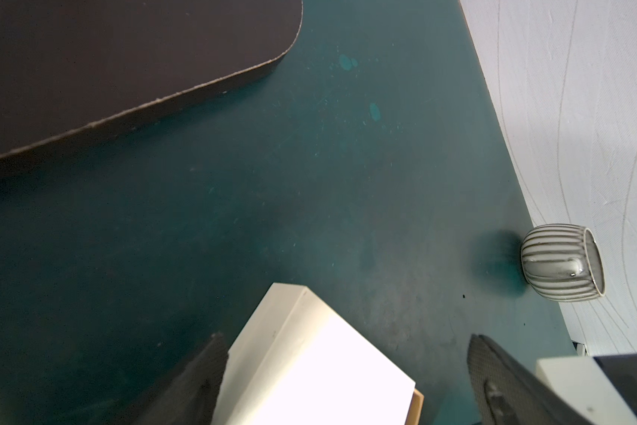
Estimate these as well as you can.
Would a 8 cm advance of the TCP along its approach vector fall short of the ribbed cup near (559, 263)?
Yes.
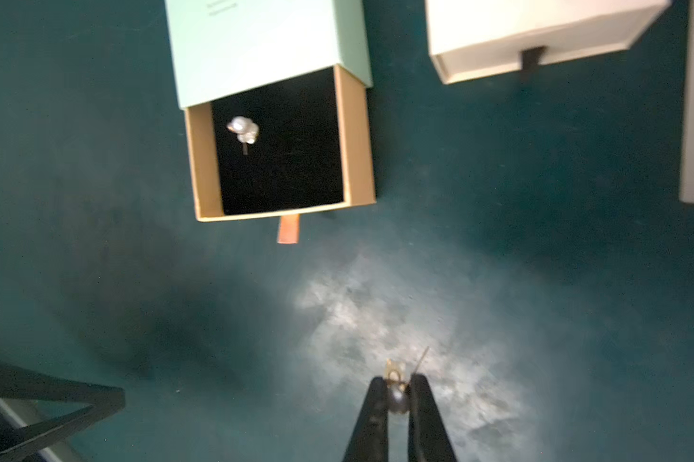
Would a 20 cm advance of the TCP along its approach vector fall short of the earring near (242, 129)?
No.
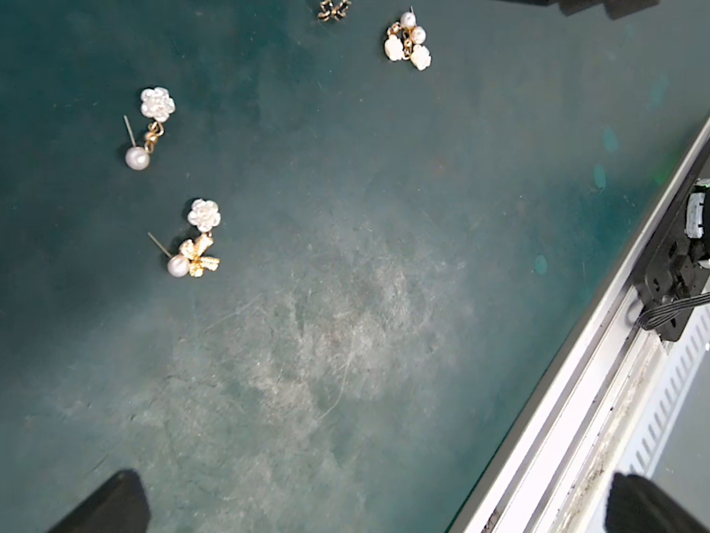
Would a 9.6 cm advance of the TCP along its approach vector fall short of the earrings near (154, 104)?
Yes.
